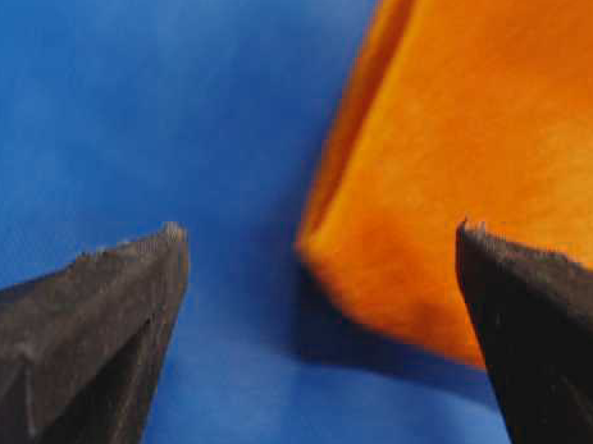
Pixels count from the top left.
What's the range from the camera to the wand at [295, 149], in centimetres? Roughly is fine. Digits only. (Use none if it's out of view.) none
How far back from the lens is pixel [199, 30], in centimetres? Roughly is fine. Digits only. 22
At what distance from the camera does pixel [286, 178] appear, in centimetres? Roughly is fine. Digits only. 20
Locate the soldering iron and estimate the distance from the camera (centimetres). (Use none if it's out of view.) none
